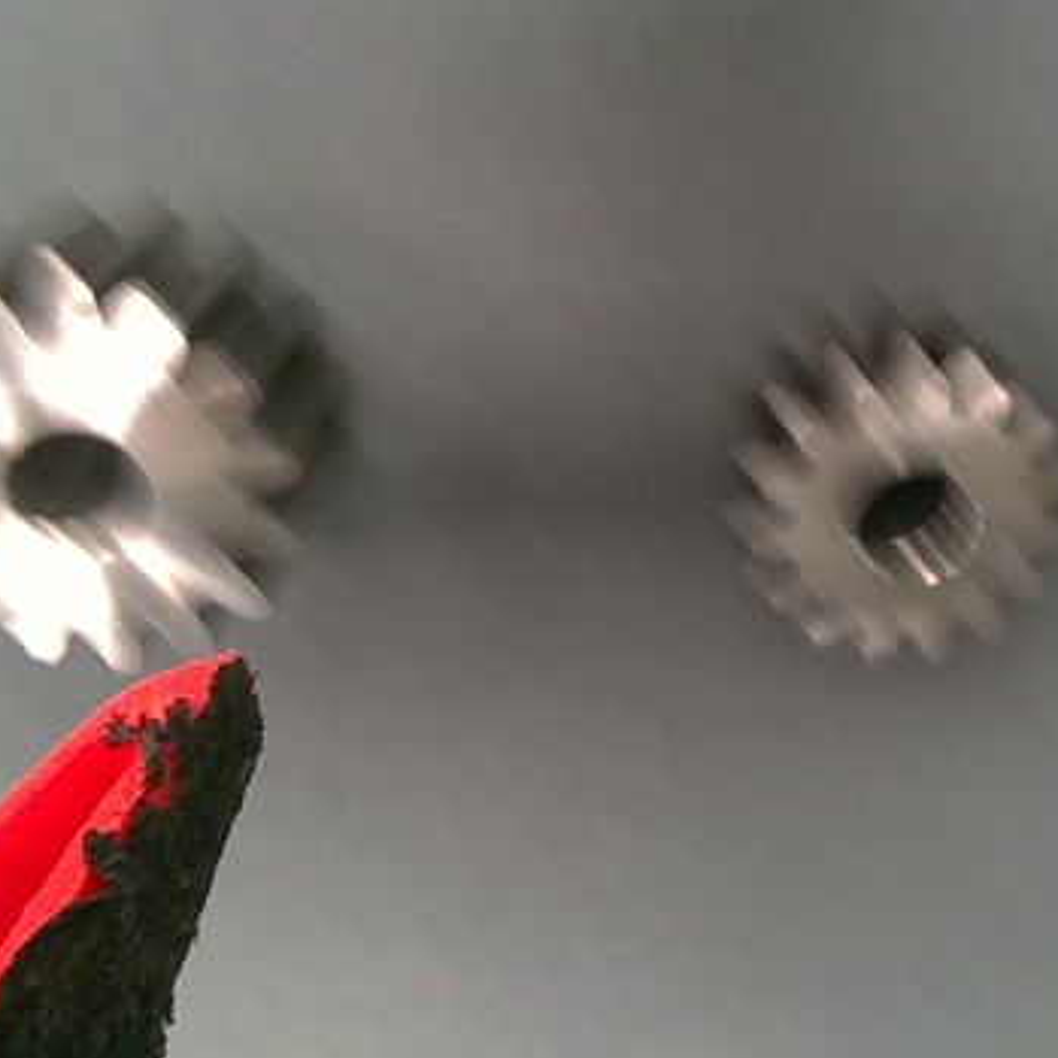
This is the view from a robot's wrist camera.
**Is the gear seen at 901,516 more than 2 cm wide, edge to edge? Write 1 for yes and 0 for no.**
1

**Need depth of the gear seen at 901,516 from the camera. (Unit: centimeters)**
15.9

